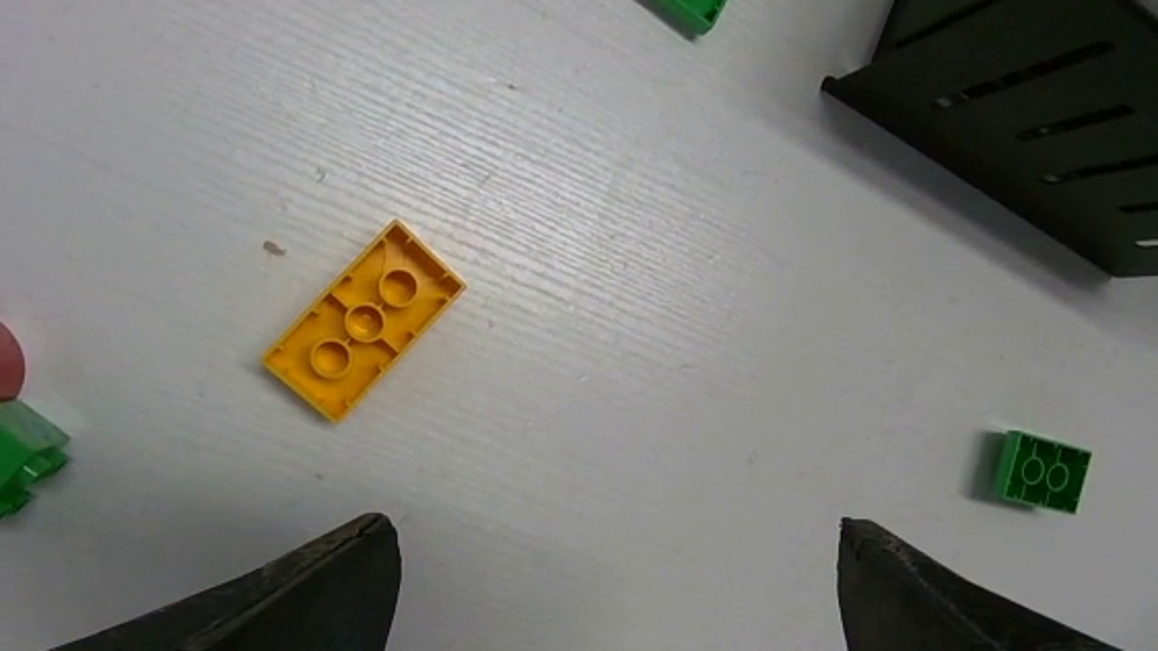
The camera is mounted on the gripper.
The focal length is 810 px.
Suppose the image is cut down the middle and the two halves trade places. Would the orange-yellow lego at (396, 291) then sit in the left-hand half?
no
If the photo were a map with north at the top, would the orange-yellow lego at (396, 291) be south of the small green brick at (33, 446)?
no
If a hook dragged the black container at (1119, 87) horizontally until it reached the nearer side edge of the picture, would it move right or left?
right
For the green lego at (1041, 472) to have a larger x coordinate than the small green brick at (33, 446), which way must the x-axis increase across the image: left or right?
right
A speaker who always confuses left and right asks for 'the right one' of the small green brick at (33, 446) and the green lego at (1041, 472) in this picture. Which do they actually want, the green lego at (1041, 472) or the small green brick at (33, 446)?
the small green brick
